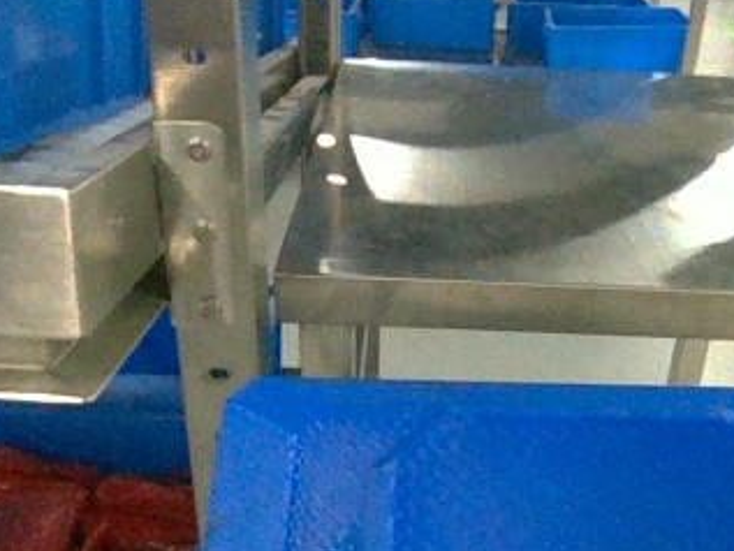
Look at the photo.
1. How much distance lies between the surface at 364,244 and the surface at 336,68, point to point? Give it in inches. No need to be exact.
20
2. How far away does the surface at 461,272 sit from the point where this was shot? Give it in inches. No need to be exact.
26
3. the depth at the surface at 348,96? Give it in inches. No need to be exact.
42
4. What's nearer the camera in this picture, the surface at 364,244 or the surface at 211,116?
surface at 211,116
5. Of the surface at 336,68 and the surface at 75,329, which lies nearer to the camera?
surface at 75,329
6. Along the viewing direction, how far away is the surface at 633,246? Give it in inches. No need to be exact.
28
7. I want to know how far the surface at 211,116 is from the surface at 348,96. Give it in inches. No need to be exact.
22
